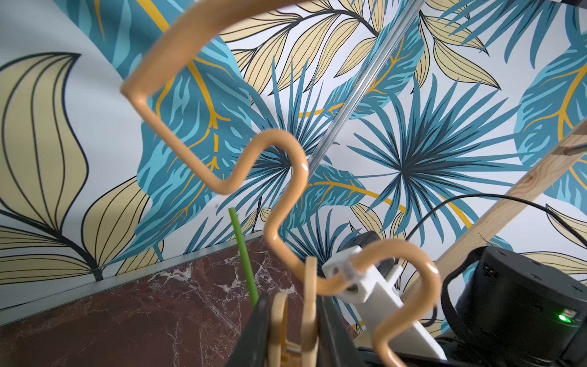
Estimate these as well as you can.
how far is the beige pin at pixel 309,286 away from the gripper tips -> 1.3 centimeters
